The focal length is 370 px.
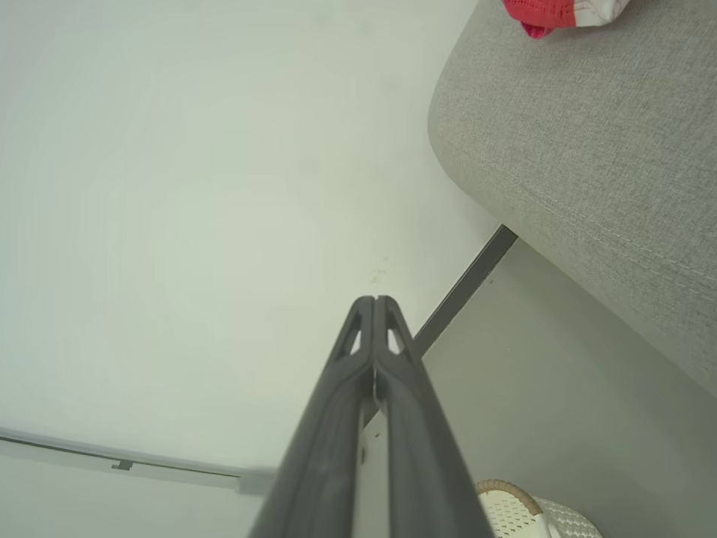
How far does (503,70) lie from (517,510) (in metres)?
0.445

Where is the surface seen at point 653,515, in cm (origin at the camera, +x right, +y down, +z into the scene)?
(33.9, 28.4, 36.5)

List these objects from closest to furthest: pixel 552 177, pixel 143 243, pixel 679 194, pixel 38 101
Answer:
pixel 679 194 < pixel 552 177 < pixel 38 101 < pixel 143 243

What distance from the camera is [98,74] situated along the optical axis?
1.604ft

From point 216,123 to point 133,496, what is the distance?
812 mm

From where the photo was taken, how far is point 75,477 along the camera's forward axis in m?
0.774

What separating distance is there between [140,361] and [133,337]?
63mm

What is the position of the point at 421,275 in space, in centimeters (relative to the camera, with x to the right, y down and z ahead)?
(12.6, 1.3, 73.9)

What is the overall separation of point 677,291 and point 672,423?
358 millimetres

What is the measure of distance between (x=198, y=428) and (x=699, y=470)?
0.925m

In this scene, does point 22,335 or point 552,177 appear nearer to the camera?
point 552,177

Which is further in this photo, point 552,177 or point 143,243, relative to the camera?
point 143,243

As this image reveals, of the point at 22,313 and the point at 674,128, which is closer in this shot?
the point at 674,128

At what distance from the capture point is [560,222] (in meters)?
0.242

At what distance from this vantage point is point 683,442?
14.59 inches

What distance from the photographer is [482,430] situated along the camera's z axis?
0.630 m

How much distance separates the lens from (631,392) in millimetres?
443

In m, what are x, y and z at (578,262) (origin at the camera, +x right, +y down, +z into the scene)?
(0.150, -0.005, 0.241)

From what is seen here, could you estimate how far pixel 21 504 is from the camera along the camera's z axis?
0.685 m

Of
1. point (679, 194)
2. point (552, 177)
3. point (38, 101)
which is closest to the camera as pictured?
point (679, 194)

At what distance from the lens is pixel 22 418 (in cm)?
75.3

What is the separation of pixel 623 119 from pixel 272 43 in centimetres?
45.3

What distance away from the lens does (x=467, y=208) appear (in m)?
0.675
